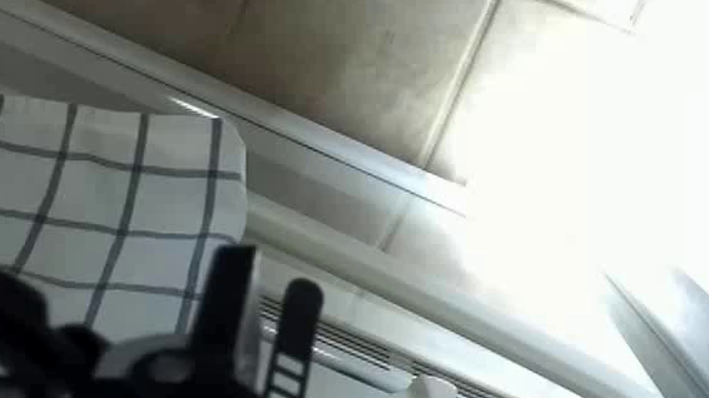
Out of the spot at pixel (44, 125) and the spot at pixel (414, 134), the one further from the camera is the spot at pixel (414, 134).
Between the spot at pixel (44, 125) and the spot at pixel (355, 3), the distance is 0.738 m.
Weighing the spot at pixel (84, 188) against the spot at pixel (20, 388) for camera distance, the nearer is the spot at pixel (20, 388).
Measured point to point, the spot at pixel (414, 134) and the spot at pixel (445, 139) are 0.041 m apart.
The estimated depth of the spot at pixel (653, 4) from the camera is 1.146 m.
